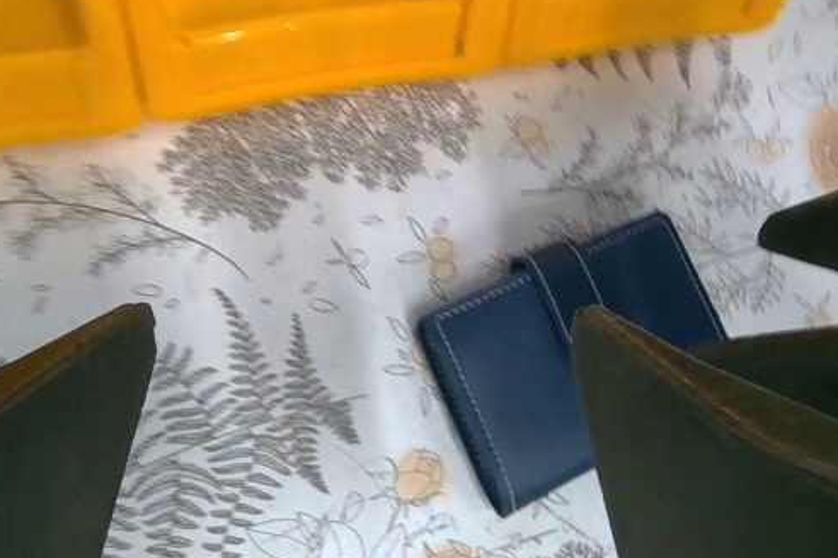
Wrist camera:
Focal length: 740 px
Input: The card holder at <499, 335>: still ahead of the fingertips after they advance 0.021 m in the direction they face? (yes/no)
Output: yes
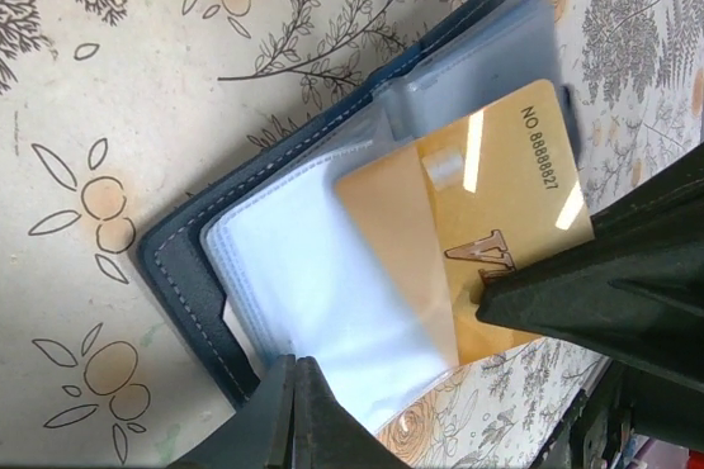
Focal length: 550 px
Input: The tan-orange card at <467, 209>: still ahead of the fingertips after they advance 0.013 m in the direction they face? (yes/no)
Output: yes
